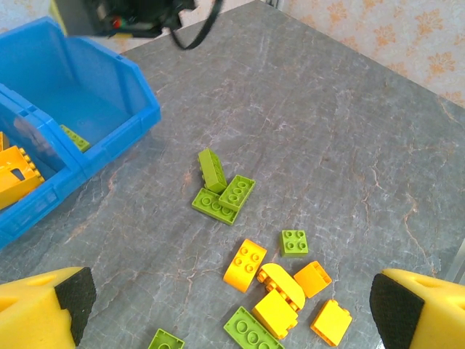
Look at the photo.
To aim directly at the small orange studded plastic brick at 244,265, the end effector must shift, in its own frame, down.
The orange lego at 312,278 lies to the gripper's right.
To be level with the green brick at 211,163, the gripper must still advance 12.4 in.
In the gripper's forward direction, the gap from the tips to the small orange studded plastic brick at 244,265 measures 7.9 in.
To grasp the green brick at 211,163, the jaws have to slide left.
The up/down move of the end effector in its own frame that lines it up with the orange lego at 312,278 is 7.5 in down.
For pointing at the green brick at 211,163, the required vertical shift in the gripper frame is down.
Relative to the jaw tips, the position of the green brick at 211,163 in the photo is higher.
